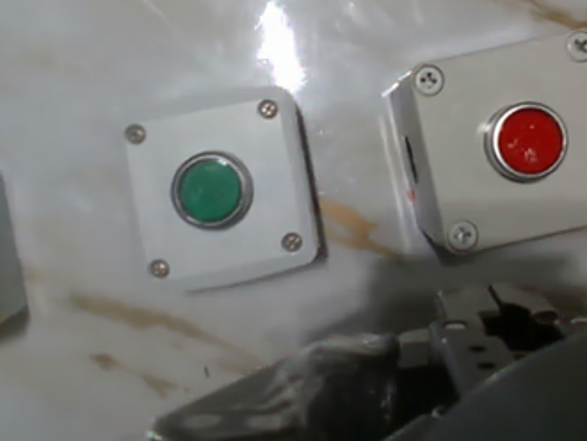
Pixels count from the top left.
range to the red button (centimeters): 29
